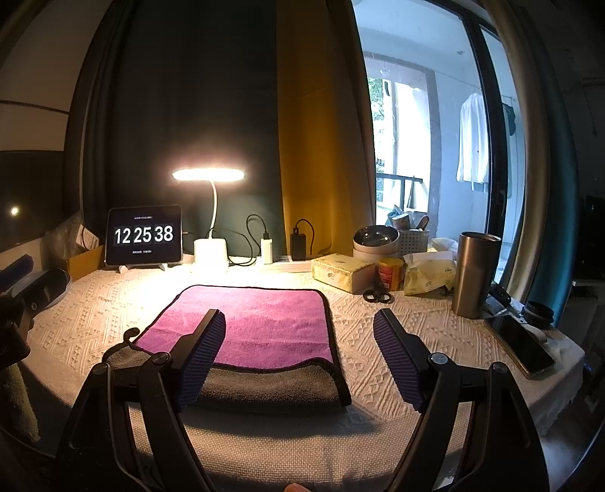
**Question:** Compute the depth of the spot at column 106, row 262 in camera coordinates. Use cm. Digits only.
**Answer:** 49.7

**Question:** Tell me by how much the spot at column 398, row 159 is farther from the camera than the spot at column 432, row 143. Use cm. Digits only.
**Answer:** 30.6

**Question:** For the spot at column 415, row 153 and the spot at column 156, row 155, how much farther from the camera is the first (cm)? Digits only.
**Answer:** 152.4

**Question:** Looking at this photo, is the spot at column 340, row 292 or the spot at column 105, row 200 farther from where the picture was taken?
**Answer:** spot at column 105, row 200

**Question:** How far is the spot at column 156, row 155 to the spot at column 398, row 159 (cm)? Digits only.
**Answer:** 232.4

